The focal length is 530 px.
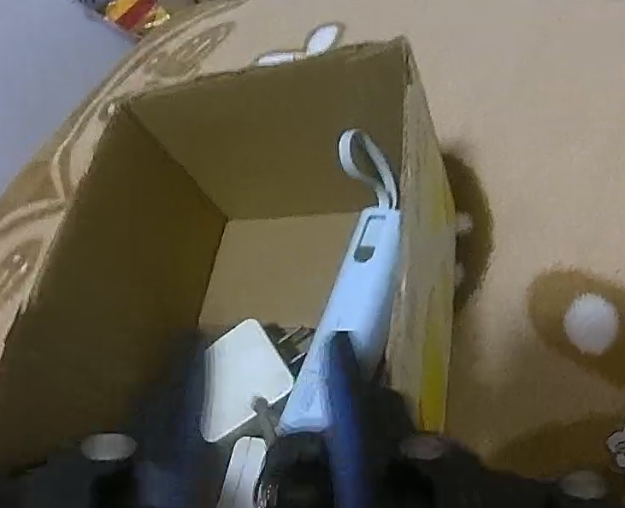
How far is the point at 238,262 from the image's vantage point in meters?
0.289

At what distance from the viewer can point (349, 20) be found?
398 millimetres

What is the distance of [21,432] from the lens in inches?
6.68

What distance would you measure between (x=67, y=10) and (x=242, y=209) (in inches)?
43.15

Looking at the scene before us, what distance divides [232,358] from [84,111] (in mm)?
414

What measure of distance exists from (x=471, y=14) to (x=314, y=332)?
26.3 cm

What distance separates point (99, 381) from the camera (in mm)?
209

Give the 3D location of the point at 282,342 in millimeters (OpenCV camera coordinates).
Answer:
(-14, 42, 249)

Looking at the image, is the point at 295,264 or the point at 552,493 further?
the point at 295,264

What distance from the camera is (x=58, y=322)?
19.2 cm

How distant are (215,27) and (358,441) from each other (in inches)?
19.99

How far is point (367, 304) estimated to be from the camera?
0.216 metres

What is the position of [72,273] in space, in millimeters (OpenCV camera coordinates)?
(-98, 9, 200)

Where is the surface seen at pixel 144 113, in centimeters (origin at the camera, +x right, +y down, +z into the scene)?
(-7.9, -6.6, 23.4)

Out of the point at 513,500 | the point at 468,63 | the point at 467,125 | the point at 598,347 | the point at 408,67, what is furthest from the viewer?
the point at 468,63

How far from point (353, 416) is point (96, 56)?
1.304m

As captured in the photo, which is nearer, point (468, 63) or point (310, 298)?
point (310, 298)

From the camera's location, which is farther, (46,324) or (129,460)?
(46,324)

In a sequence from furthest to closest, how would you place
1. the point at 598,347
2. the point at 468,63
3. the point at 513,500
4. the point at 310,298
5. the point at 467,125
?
1. the point at 468,63
2. the point at 467,125
3. the point at 310,298
4. the point at 598,347
5. the point at 513,500

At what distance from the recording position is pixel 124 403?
0.725 feet

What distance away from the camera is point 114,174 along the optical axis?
224 mm

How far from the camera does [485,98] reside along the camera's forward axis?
0.297 m

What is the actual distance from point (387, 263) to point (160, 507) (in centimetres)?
16.5
